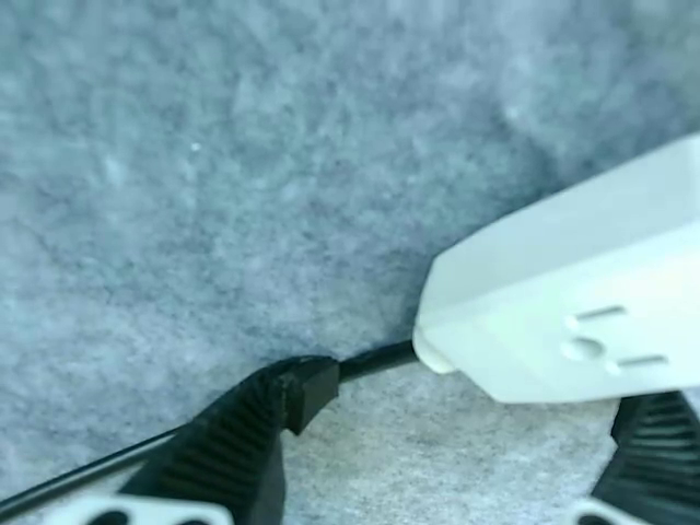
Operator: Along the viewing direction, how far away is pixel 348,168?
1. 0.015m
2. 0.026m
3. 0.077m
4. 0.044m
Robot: 3
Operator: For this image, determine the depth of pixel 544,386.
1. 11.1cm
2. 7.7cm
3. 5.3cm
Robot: 2
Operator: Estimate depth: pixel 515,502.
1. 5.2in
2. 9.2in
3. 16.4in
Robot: 1
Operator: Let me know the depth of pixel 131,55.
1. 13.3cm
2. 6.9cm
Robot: 2
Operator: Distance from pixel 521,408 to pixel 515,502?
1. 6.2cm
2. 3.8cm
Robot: 2
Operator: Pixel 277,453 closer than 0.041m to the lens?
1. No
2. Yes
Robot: 1
